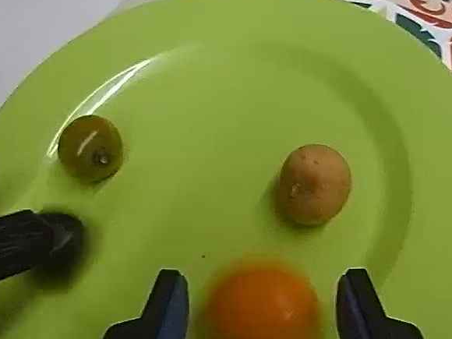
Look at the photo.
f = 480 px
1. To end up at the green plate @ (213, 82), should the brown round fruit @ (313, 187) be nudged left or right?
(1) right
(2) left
2
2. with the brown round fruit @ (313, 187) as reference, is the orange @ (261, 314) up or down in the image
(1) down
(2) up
1
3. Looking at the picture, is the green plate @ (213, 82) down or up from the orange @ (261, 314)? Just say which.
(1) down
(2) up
2
